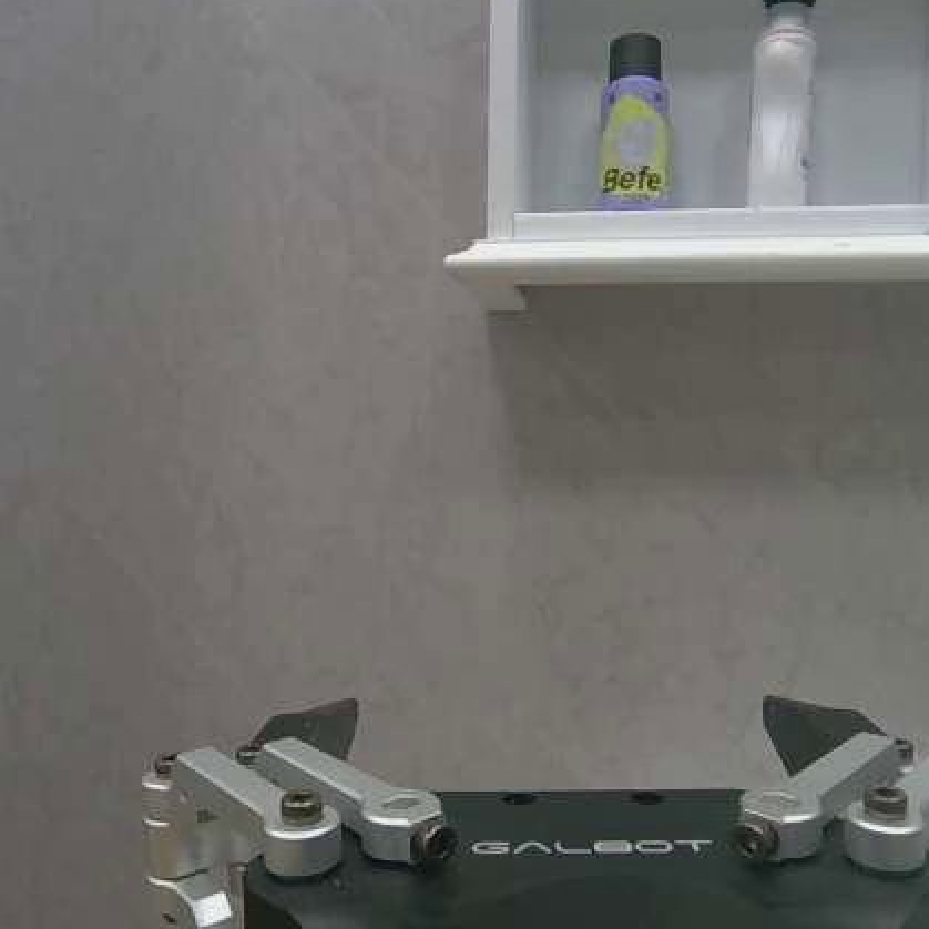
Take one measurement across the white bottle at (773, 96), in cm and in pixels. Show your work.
Actual size ~ 3.7 cm
Edge pixels: (752, 95), (812, 98)
Apparent size = sqrt((812 - 752)**2 + (98 - 95)**2) = 60 px
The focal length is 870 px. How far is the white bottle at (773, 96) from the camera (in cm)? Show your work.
Depth = focal length * actual size / apparent size = 870 * 3.7 / 60 = 53.6 cm
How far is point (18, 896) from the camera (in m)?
0.71
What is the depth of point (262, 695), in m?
0.68
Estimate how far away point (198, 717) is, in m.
0.69
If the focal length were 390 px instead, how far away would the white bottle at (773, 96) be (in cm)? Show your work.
Depth = focal length * actual size / apparent size = 390 * 3.7 / 60 = 24.1 cm
